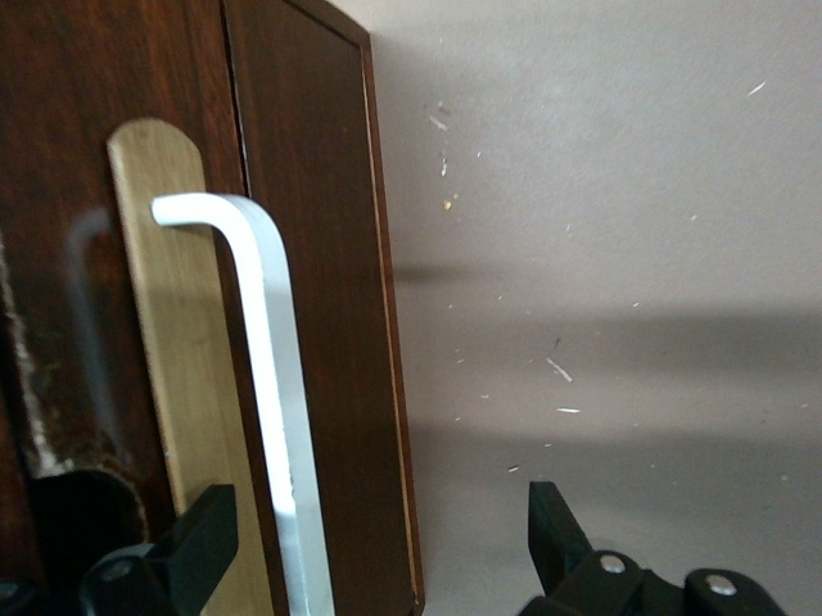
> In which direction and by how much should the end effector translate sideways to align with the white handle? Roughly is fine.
That's 31 mm to the left.
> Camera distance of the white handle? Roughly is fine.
Maybe 125 mm.
